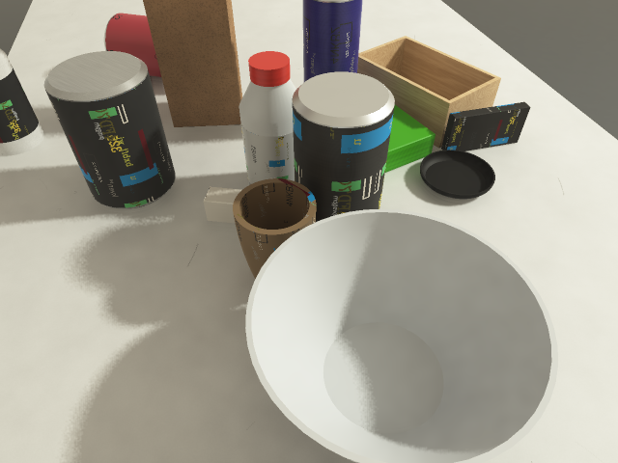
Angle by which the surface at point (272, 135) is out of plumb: 1 deg
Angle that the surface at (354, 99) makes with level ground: 0 deg
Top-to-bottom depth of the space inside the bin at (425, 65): 5 cm
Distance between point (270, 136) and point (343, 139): 9 cm
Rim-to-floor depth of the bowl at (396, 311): 7 cm
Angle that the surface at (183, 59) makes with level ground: 90 deg
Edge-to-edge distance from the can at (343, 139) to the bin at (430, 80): 12 cm
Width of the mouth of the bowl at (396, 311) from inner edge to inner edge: 15 cm
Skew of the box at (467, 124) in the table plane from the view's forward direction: 76 deg
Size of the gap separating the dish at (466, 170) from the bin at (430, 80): 2 cm
